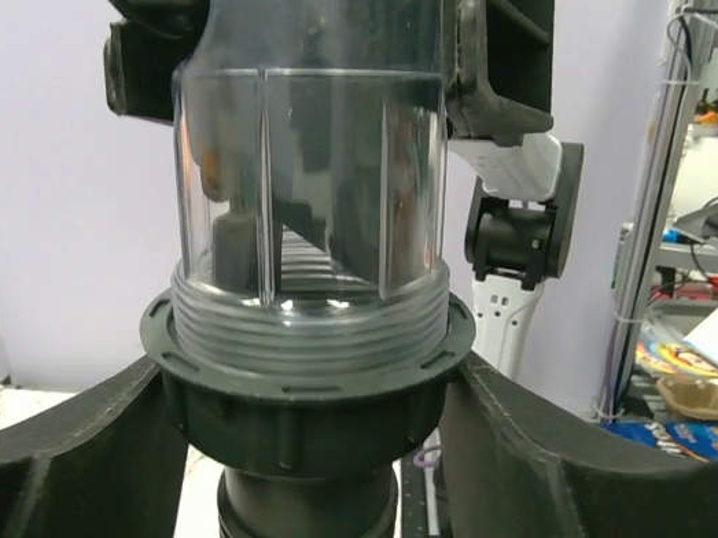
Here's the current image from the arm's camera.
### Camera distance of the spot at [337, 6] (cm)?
7.7 cm.

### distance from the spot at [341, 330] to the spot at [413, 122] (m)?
0.035 m.

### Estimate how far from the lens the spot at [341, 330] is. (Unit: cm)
8.5 cm.

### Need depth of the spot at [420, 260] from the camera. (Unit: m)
0.096 m.

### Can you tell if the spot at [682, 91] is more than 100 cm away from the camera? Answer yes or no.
No.

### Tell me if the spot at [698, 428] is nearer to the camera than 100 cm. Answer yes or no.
Yes.

